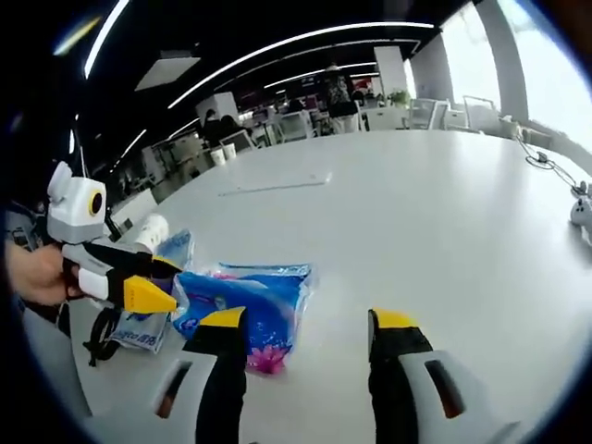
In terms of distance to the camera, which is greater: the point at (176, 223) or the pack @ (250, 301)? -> the point at (176, 223)
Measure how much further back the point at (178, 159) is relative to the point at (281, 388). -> about 4411 millimeters
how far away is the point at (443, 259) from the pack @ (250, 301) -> about 186 millimeters
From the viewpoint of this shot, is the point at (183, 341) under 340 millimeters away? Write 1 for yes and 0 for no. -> 1
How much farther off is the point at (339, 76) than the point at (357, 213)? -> about 1648 millimeters
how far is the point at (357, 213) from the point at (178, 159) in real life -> about 5934 millimeters
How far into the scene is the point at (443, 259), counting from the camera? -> about 158 millimeters
